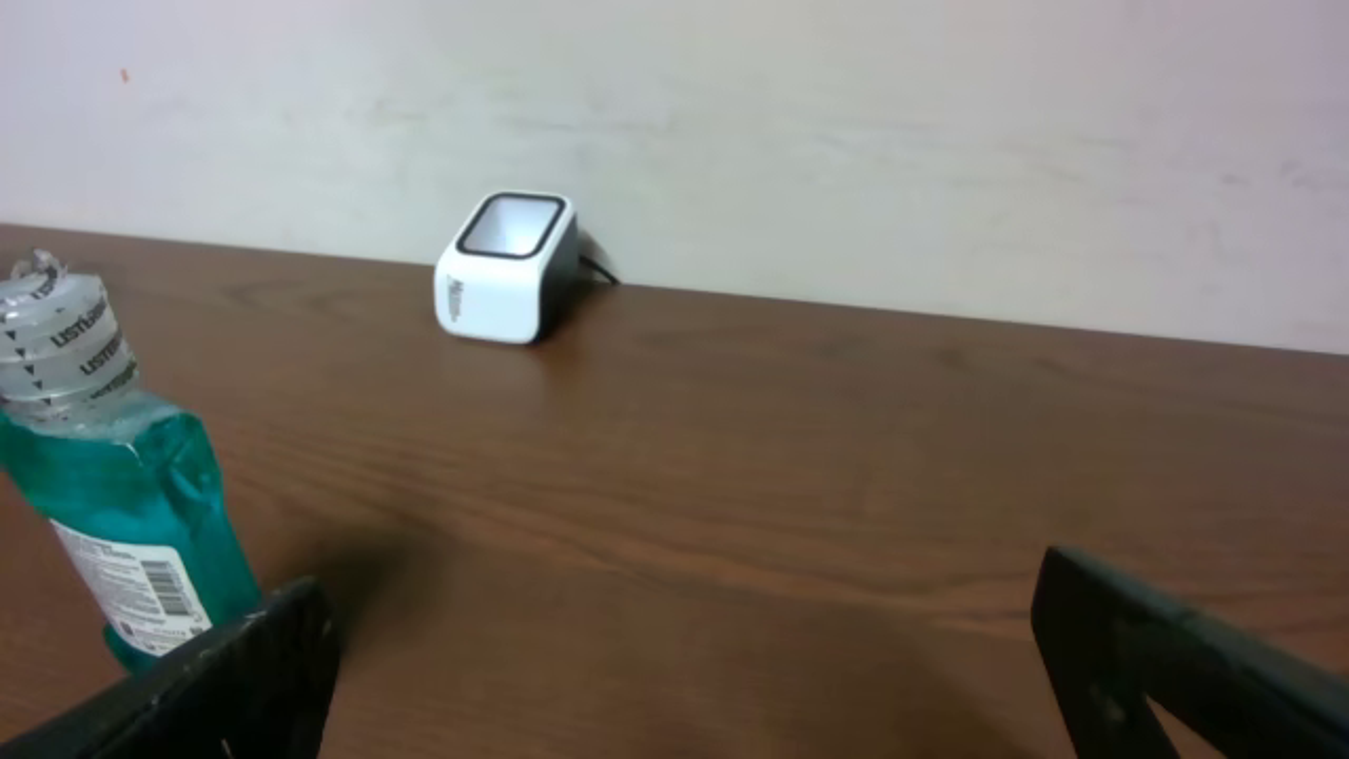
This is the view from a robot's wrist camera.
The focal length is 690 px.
If the image is given a quarter turn counterclockwise, would the bottle at (x=106, y=507) end up above or below the scanner? Return JSON.
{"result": "below"}

Moving the scanner only sideways to close the gap with the bottle at (x=106, y=507), does it go right or left? Return JSON.
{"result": "left"}

If the rule is 'grab the bottle at (x=106, y=507) unless it is closer to the camera than the scanner', should the bottle at (x=106, y=507) be grabbed? Return JSON.
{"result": "no"}

Is it correct to say that the bottle at (x=106, y=507) sits farther from the camera than the scanner? Return JSON.
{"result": "no"}

